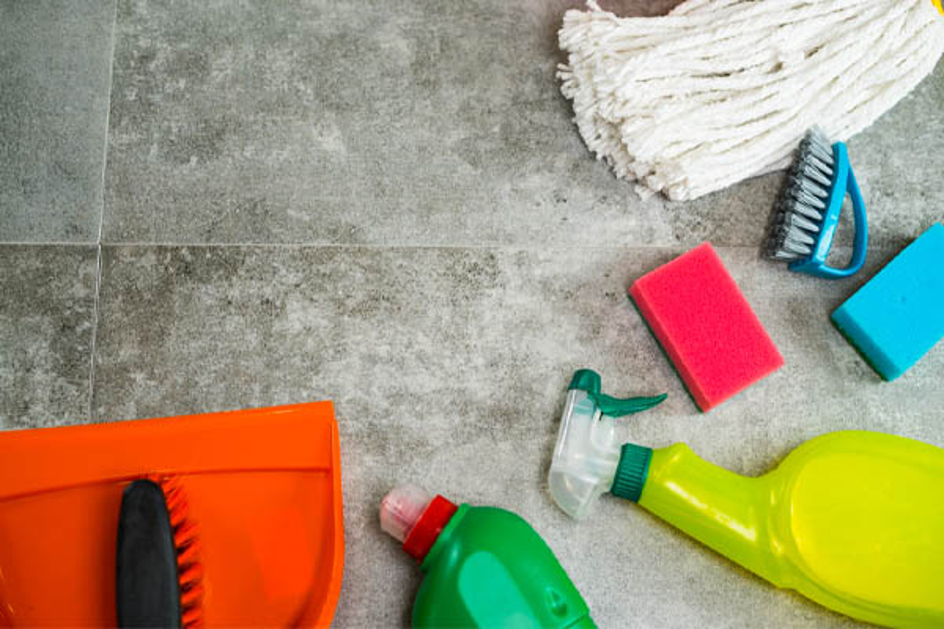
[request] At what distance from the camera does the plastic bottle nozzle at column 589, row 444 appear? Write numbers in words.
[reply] Sixty-three centimetres
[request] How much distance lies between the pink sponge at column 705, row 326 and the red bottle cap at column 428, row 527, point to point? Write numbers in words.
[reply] Twenty-two centimetres
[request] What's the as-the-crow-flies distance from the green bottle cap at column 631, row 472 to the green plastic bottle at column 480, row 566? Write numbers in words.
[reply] Eleven centimetres
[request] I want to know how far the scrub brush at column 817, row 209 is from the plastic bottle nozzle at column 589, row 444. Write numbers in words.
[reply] Twenty-two centimetres
